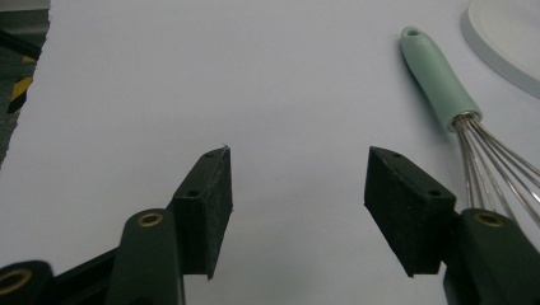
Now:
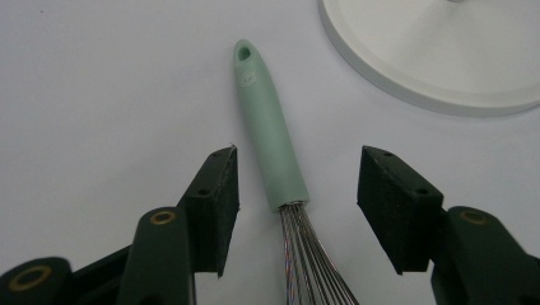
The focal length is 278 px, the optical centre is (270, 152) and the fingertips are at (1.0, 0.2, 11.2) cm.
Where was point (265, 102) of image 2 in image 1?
[437, 57]
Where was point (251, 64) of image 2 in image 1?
[423, 36]
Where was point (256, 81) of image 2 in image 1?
[428, 45]
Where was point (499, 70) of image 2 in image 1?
out of view
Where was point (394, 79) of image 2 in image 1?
[531, 75]
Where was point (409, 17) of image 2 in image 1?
out of view
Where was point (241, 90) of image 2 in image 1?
[414, 51]
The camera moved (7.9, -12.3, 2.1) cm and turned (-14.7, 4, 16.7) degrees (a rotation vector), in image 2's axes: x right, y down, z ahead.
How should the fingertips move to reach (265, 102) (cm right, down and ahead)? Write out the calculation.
Same point in image 1: (437, 57)
Lens distortion: small
Without the rotation = (437, 57) rotated by (14.7, -4, -16.7) degrees = (387, -75)
Disparity in y = -75 - 102 = -177 px
Pixels from centre = -75 - 152 = -227 px
Depth = (focal length * move down - pixels from centre * move ahead) / disparity = (278 * (-12.3) - (-227) * 2.1) / (-177) = (-3419.4 - (-476.7)) / (-177) = -2942.7 / (-177) = 16.6 cm
Right of the camera = (x - centre x) * depth / focal length = (265 - 270) * 16.6 / 278 = -0.3 cm
Down from the camera = (y - centre y) * depth / focal length = (102 - 152) * 16.6 / 278 = -3.0 cm
Offset = (right, down, depth) - fingertips = (-0.3, -3.0, 16.6) - (1.0, 0.2, 11.2) = (-1.3, -3.2, 5.4) cm
Between the fingers? no
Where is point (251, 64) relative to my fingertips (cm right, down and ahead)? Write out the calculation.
Same point in image 1: (423, 36)
Lens distortion: small
Without the rotation = (423, 36) rotated by (14.7, -4, -16.7) degrees = (367, -98)
Disparity in y = -98 - 64 = -162 px
Pixels from centre = -98 - 152 = -250 px
Depth = (focal length * move down - pixels from centre * move ahead) / disparity = (278 * (-12.3) - (-250) * 2.1) / (-162) = (-3419.4 - (-525)) / (-162) = -2894.4 / (-162) = 17.9 cm
Right of the camera = (x - centre x) * depth / focal length = (251 - 270) * 17.9 / 278 = -1.2 cm
Down from the camera = (y - centre y) * depth / focal length = (64 - 152) * 17.9 / 278 = -5.7 cm
Offset = (right, down, depth) - fingertips = (-1.2, -5.7, 17.9) - (1.0, 0.2, 11.2) = (-2.2, -5.9, 6.7) cm
Between the fingers? no
